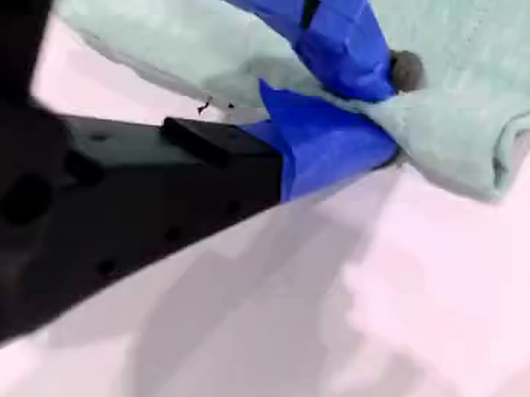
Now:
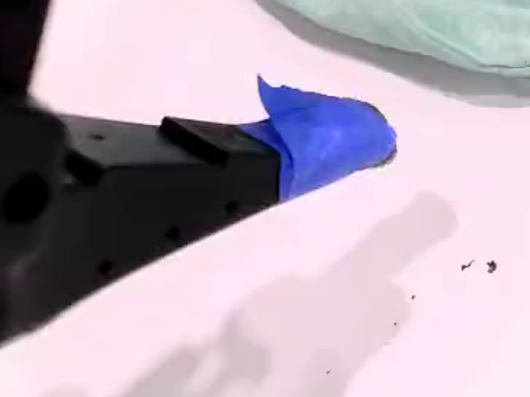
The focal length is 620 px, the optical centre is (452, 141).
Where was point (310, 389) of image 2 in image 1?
[99, 332]
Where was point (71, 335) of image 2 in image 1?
out of view
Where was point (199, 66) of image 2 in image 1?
out of view
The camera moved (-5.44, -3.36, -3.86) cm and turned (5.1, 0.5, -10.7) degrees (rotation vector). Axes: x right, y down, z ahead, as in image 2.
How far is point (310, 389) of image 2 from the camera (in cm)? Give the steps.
Match in image 1: (99, 332)
Lens distortion: too large to triangulate
Depth by eye ≈ 19.0 cm
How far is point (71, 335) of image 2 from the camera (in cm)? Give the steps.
Match in image 1: out of view, so can't triangulate
Depth by eye ≈ 21.2 cm
